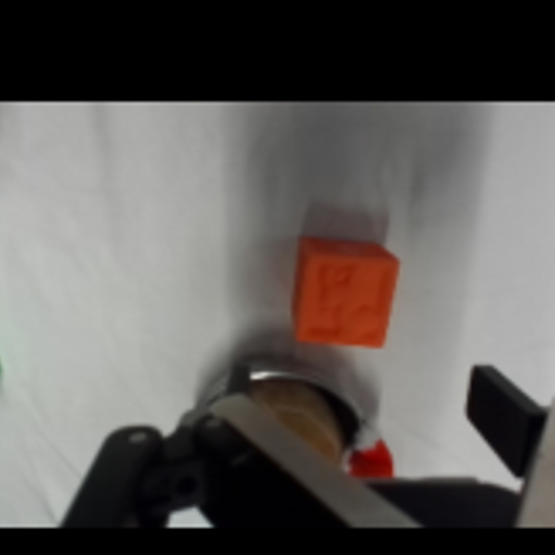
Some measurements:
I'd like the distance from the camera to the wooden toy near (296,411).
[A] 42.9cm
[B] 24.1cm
[B]
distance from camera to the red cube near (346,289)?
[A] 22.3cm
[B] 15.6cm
[A]
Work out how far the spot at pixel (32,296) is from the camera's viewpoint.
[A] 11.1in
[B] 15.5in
[A]
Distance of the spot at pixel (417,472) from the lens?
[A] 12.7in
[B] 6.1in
[A]
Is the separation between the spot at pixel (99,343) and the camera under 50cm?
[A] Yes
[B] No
[A]
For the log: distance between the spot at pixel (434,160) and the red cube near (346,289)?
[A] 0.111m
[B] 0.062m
[A]
